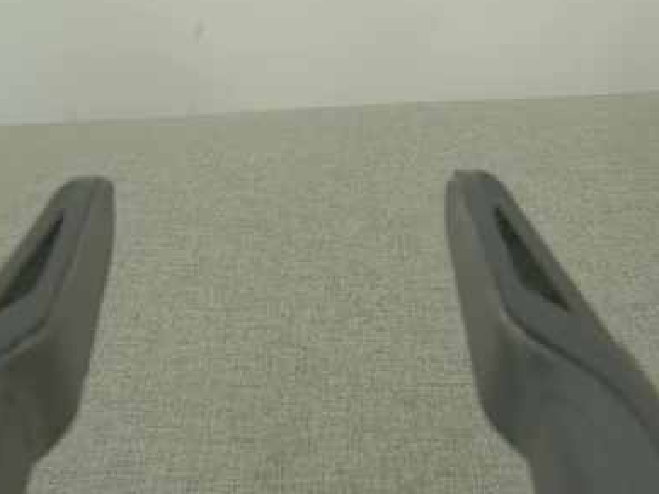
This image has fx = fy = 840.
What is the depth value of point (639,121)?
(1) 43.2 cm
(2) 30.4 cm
1
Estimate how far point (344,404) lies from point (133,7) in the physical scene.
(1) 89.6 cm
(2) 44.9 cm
2
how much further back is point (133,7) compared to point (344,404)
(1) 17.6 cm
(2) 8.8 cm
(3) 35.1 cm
3
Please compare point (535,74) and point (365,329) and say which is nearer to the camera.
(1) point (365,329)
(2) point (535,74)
1
